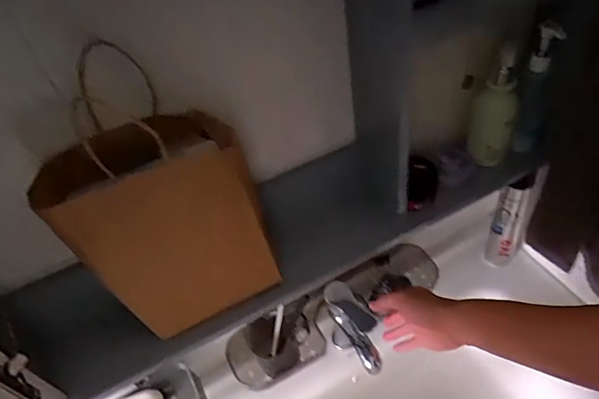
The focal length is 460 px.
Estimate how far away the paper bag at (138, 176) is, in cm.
46.5
